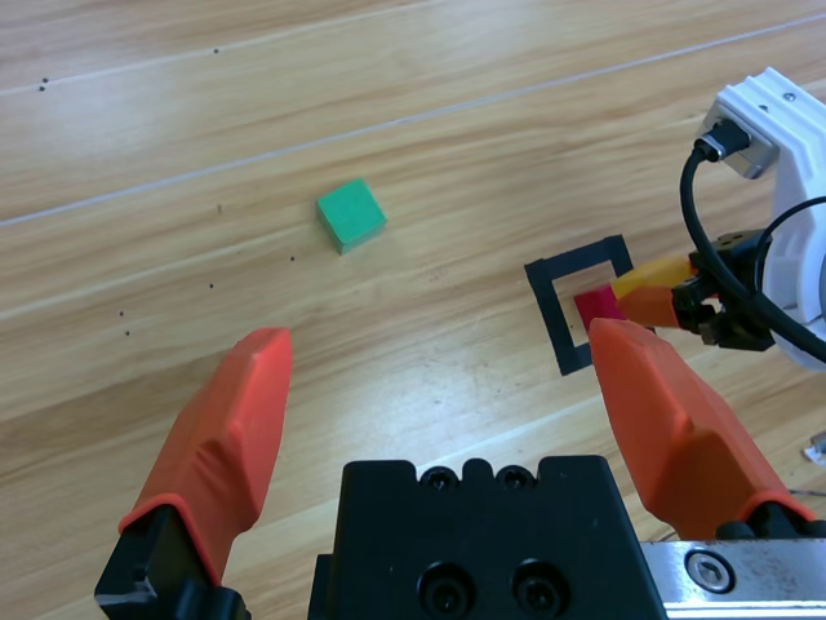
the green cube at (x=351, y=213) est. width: 1.7 in
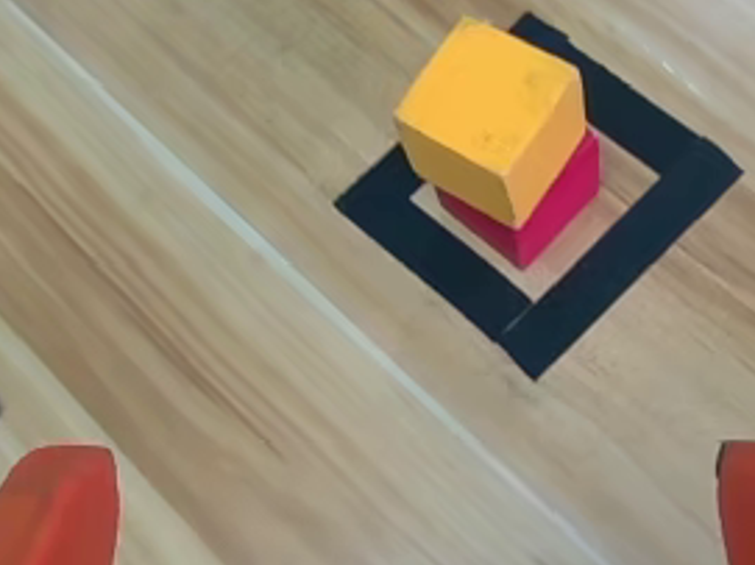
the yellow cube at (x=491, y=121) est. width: 2.0 in
